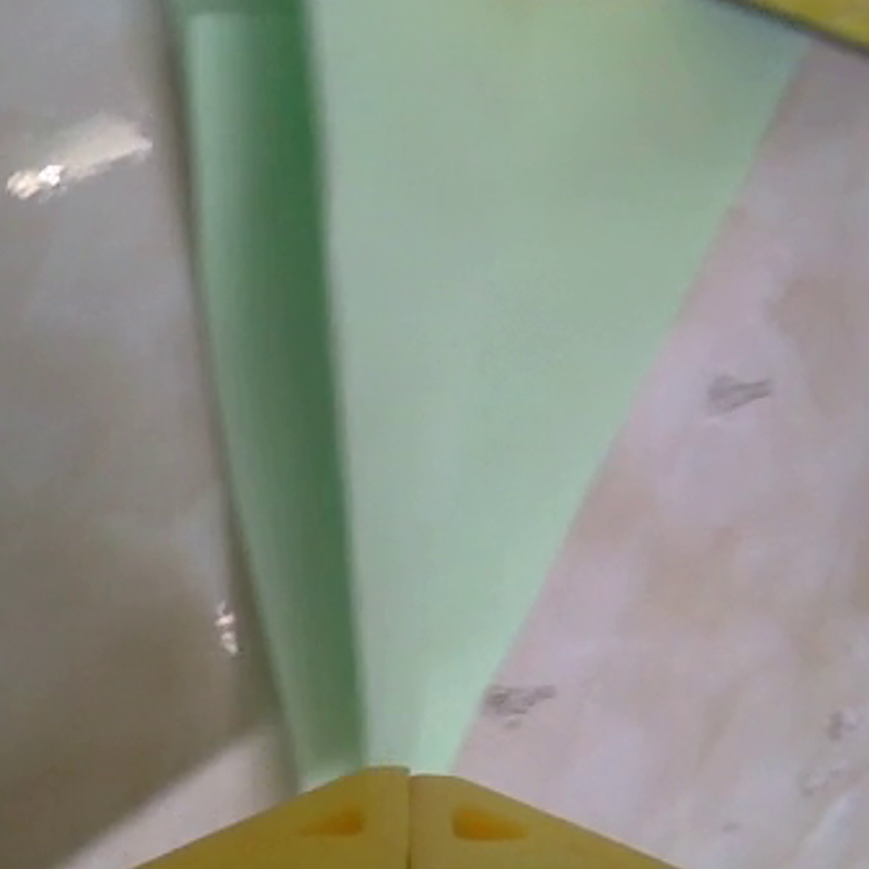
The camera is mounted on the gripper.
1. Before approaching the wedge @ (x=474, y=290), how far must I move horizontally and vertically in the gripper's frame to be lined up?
right: 0.7 centimeters, up: 3.9 centimeters
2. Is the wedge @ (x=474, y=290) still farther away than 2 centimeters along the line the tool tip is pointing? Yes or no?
yes
